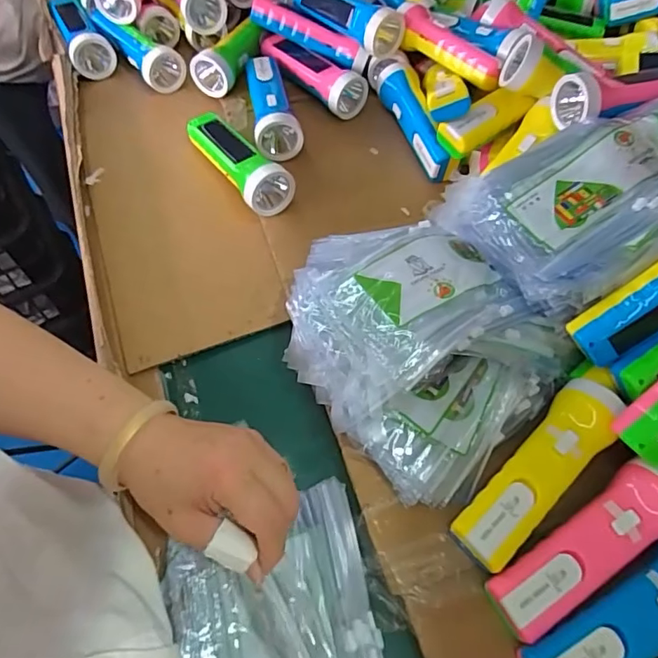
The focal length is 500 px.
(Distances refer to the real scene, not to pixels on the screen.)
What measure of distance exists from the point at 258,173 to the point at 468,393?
1.003 ft

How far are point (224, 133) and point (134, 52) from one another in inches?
7.85

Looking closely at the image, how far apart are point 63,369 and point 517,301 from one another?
1.128ft

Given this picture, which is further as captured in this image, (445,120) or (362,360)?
(445,120)

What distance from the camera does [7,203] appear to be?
78.4 cm

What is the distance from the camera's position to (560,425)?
0.389 metres

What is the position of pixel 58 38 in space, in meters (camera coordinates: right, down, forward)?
(-0.362, -0.393, 0.659)

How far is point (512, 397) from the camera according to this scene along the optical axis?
1.324 ft

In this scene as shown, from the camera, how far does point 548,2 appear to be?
67.0cm

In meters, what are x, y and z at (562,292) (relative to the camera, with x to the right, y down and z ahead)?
(0.183, -0.031, 0.390)

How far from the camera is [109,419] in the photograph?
34.0 cm

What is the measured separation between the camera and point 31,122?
1.110 meters

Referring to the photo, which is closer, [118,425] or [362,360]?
[118,425]

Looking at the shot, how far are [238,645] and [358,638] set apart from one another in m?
0.085

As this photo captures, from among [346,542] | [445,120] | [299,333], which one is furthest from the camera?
[445,120]

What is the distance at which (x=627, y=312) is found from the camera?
370mm

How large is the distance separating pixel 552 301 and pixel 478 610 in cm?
23.4

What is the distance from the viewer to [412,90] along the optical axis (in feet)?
1.910

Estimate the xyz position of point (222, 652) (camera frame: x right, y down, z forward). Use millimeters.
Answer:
(-74, 222, 365)

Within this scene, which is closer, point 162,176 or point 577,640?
point 577,640

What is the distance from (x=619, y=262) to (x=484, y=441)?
0.174 m

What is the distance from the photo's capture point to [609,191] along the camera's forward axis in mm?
417

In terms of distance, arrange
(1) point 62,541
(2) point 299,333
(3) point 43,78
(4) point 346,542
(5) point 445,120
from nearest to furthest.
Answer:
(1) point 62,541 < (4) point 346,542 < (2) point 299,333 < (5) point 445,120 < (3) point 43,78
